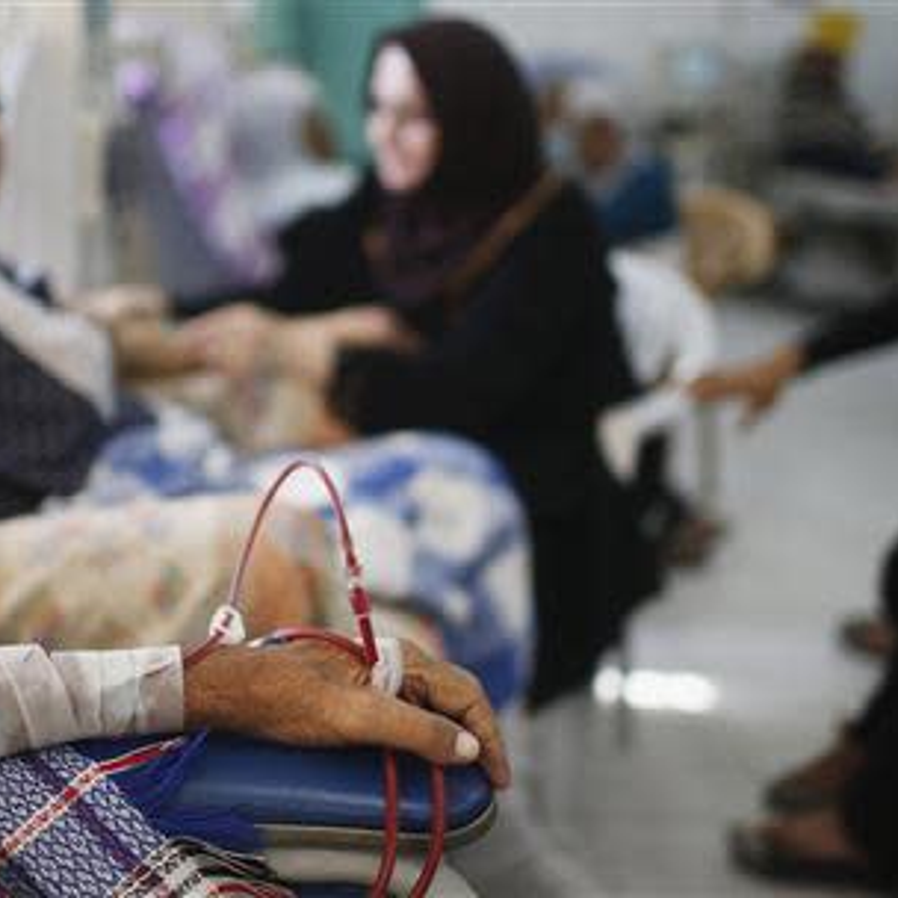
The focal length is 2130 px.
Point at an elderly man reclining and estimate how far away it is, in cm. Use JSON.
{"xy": [51, 370], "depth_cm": 260.3}
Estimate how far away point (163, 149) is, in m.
4.393
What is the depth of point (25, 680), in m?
1.855
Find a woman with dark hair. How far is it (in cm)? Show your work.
Location: (468, 320)
Edge pixels: (373, 54), (592, 669)
Span in pixels = sqrt((592 - 373)**2 + (669 - 54)**2) = 653 px
Actual span ~ 95.4 cm
Depth = focal length * actual span / span in pixels = 2130 * 95.4 / 653 = 311.2 cm
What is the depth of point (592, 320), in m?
3.091
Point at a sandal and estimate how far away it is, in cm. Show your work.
Location: (816, 778)
Edge pixels: (769, 807), (861, 748)
Span in pixels = sqrt((861 - 769)**2 + (807 - 748)**2) = 109 px
Actual span ~ 17.0 cm
Depth = focal length * actual span / span in pixels = 2130 * 17.0 / 109 = 332.2 cm
